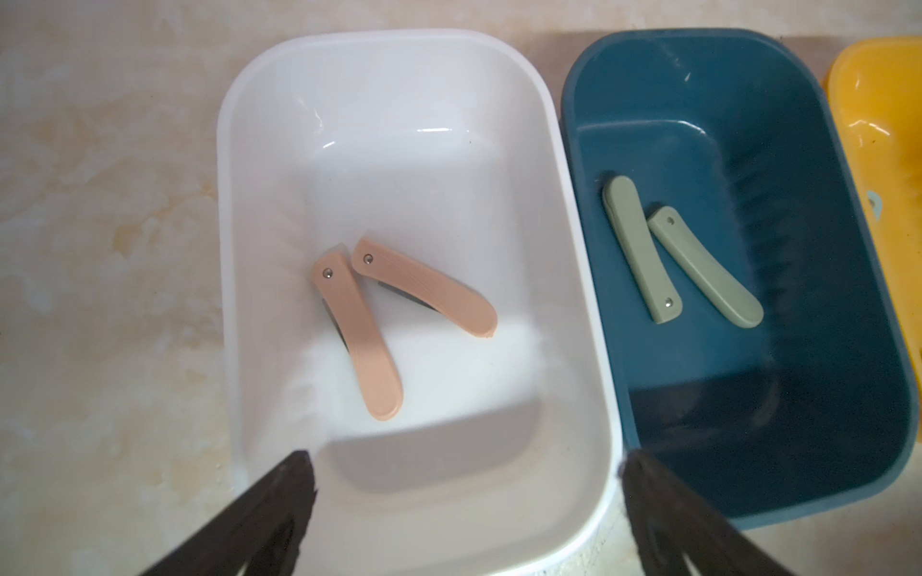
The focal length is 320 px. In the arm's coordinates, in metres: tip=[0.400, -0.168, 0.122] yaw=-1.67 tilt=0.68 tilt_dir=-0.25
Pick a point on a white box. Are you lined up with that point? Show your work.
White box: at (248, 199)
Where the gripper would land if it went straight down: (444, 409)
Offset right in the picture ≈ -0.101 m
Offset up in the picture ≈ 0.102 m
Picture right, in the arm's axes = (cos(yaw), sin(yaw)) = (cos(-1.67), sin(-1.67)) = (-0.099, -0.995)
Picture up, in the arm's axes = (-sin(yaw), cos(yaw)) = (0.995, -0.099)
Move = offset right × picture right + offset up × picture up = -0.101 × (-0.099, -0.995) + 0.102 × (0.995, -0.099) = (0.111, 0.090) m
Target = tip + move = (0.400, -0.168) + (0.111, 0.090) = (0.511, -0.078) m
Distance to move = √(0.111² + 0.090²) = 0.143 m
Lined up (within 0.02 m)? 0.143 ≥ 0.02, so no
